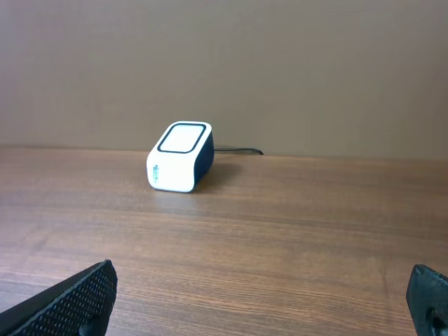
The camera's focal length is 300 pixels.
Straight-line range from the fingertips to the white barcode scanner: 43.0 cm.
